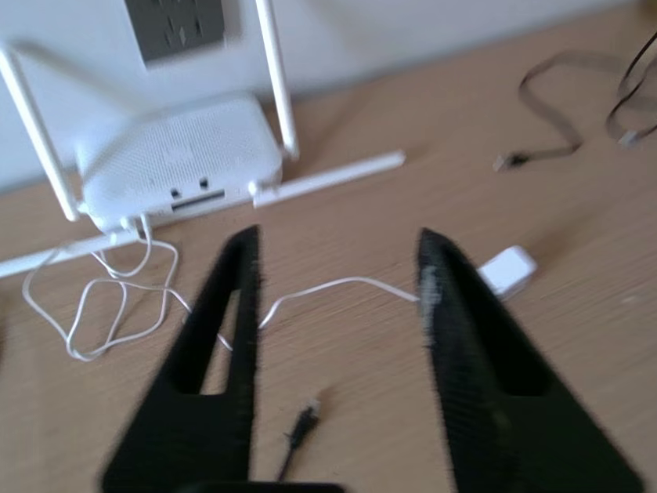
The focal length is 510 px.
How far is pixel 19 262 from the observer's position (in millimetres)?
492

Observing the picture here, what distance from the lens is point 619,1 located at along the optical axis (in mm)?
776

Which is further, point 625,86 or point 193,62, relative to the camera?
point 625,86

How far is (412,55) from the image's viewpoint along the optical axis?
0.678 metres

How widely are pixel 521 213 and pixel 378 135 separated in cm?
18.7

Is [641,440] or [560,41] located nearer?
[641,440]

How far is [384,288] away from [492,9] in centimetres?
42.5

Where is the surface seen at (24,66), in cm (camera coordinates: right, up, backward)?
(-28.8, 17.1, -46.3)

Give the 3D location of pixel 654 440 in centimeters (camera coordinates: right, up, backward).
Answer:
(26.9, -16.0, -42.7)

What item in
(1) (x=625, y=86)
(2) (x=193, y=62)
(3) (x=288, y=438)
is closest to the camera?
(3) (x=288, y=438)

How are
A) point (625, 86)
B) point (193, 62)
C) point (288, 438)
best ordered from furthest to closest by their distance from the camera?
point (625, 86) > point (193, 62) > point (288, 438)

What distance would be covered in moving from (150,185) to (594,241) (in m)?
0.465

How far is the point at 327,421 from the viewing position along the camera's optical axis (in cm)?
42.6

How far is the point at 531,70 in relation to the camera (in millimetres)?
687

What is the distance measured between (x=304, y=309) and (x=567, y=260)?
0.270 meters

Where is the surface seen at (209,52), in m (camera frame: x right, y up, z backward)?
(-0.129, 0.209, -0.543)

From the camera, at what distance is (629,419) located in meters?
0.436

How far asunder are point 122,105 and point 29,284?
0.700ft

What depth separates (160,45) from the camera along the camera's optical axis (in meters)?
0.503

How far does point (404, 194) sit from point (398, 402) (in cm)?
23.2

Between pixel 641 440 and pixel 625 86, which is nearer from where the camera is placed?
pixel 641 440

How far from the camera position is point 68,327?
0.469m

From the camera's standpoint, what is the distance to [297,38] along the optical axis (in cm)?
57.9
